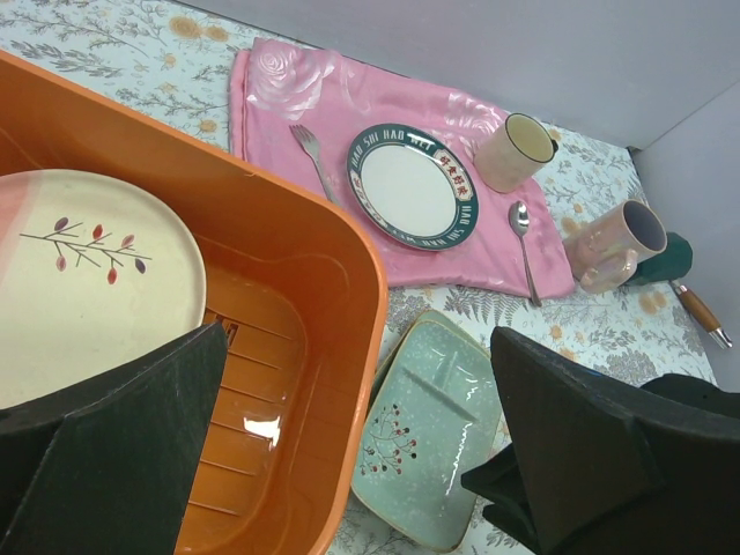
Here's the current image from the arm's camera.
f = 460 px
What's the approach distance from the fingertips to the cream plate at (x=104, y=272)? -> 0.136 m
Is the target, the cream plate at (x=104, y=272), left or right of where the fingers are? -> Left
